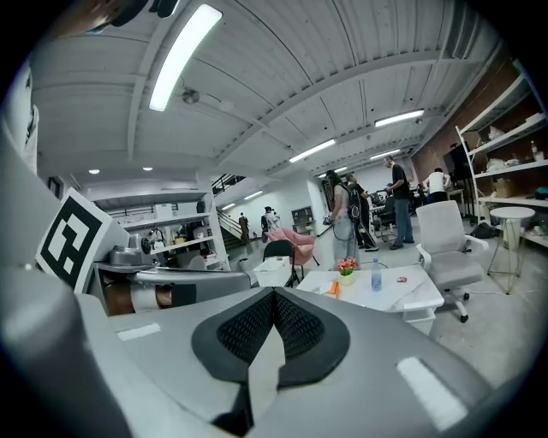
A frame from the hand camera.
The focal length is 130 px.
**Compute the depth difference, the surface at <389, 233> minus the surface at <360, 123>. In m, please. A rough figure will do.**
0.4

**is the surface at <364, 233> further away than 4 meters from cam
(yes/no)**
no

**Am I right that the surface at <319, 231> is closer to the camera than the flower at <345, 268>, or not? (yes/no)**
no

**Say the depth of the surface at <275, 118>. In m, please. A rough figure will do.**
1.8

**What depth does the camera see the surface at <297, 259> at? In m, please. A rough figure will do.**
2.0

**Compute the depth of the surface at <204, 216> in camera coordinates. In m, please. A rough figure will do.**
2.2

